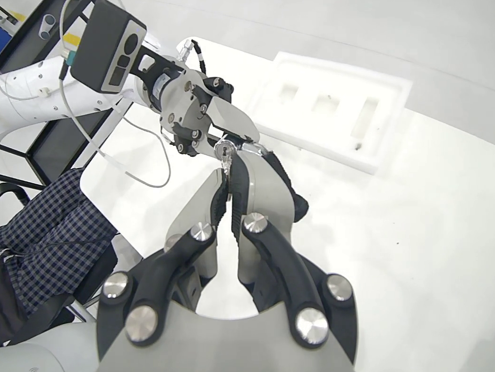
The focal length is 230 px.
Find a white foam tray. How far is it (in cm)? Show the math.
Location: (341, 112)
Edges: (264, 80), (393, 128)
Span in pixels = √((393 − 264)² + (128 − 80)²) = 138 px
True span ≈ 30.3 cm
Distance from the camera = focal length × true span ÷ span in pixels = 230 × 30.3 ÷ 138 = 50.5 cm
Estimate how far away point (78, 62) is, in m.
0.18
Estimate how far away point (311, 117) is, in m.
0.49
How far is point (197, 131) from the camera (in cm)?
23.4
